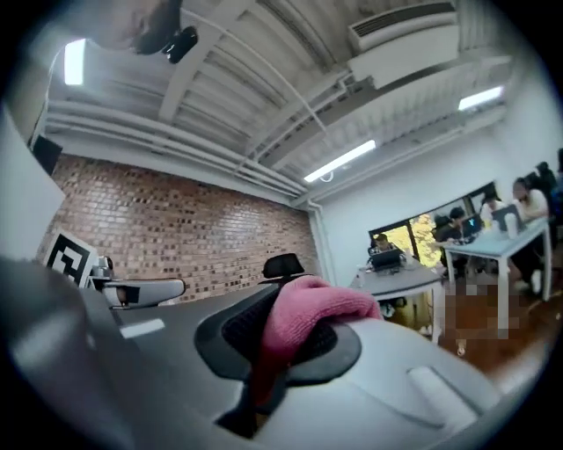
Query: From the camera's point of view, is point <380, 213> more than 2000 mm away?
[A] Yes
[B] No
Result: [A]
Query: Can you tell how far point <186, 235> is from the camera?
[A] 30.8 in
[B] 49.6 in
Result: [B]
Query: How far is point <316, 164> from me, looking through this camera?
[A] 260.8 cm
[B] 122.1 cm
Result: [A]
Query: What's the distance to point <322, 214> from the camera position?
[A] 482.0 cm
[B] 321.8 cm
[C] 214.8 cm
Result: [B]
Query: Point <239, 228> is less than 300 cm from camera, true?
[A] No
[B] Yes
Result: [B]
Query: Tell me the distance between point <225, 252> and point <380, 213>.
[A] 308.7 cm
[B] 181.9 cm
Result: [A]
